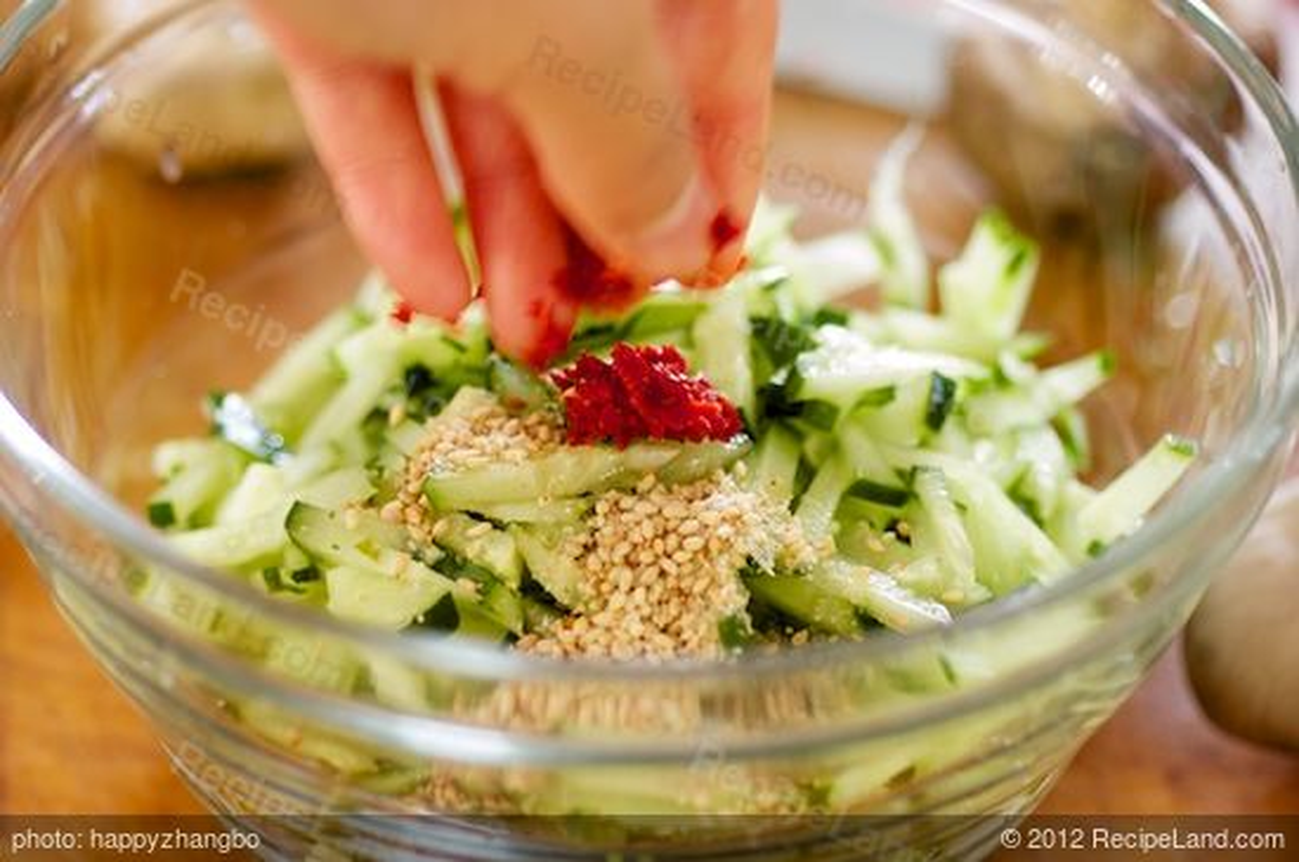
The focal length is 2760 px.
Distance of the shredded cucumber at pixel x=823, y=442 from the lens? Report lengths in millimeters.
Answer:
398 millimetres.
I'm checking: the pile of sesame seeds at pixel x=664, y=570 further than 700 millimetres from the camera? Reply YES or NO.
Answer:
NO.
Find the distance between the cucumber strip at pixel x=549, y=475 and the camera. Report lengths in millimeters.
Answer:
376 millimetres.
Which is at a greater distance from the camera, the spot at pixel x=1177, y=336 or the red chili pepper flakes at pixel x=641, y=400?
Answer:
The spot at pixel x=1177, y=336.
Which object lies further away from the lens, the spot at pixel x=598, y=560 or the spot at pixel x=15, y=570?
Answer:
The spot at pixel x=15, y=570.
Find the real distance, not the image one, between the red chili pepper flakes at pixel x=641, y=400 and the shredded cucumber at pixel x=823, y=442. Report lengths in millimeters.
Answer:
33 millimetres.
Estimate the distance between the camera and the spot at pixel x=860, y=3. Report lengths in millimeters.
Answer:
495 millimetres.
